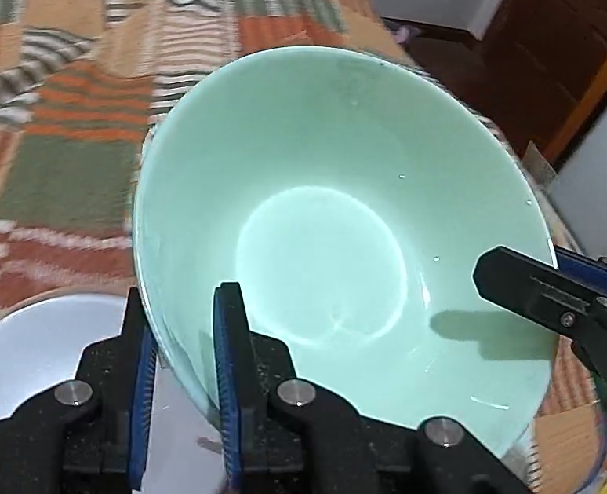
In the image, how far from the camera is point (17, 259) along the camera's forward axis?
300 millimetres

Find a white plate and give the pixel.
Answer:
(62, 375)

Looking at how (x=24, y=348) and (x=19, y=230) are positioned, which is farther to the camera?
(x=19, y=230)

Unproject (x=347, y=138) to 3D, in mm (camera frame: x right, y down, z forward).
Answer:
(17, -39, 175)

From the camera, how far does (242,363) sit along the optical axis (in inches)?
3.60

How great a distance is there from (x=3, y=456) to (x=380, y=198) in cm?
15.7

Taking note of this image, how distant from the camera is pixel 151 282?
10.6 cm

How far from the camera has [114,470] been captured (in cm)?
6.6

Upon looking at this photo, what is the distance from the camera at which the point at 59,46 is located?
0.512 metres

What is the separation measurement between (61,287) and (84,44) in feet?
1.178

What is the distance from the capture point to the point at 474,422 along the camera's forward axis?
5.70 inches

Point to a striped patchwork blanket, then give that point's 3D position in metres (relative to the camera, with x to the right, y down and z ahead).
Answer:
(62, 140), at (-0.210, -0.092, 0.377)

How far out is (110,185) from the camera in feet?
1.195

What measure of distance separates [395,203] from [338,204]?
0.024m

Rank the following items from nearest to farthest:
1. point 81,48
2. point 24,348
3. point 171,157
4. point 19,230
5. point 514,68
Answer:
1. point 171,157
2. point 24,348
3. point 19,230
4. point 81,48
5. point 514,68

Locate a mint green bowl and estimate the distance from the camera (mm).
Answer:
[338,235], 181 mm

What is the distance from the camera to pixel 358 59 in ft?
0.531

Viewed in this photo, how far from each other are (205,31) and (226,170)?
0.489 metres

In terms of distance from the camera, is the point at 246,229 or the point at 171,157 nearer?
the point at 171,157

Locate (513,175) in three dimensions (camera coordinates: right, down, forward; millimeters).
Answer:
(83, -24, 174)
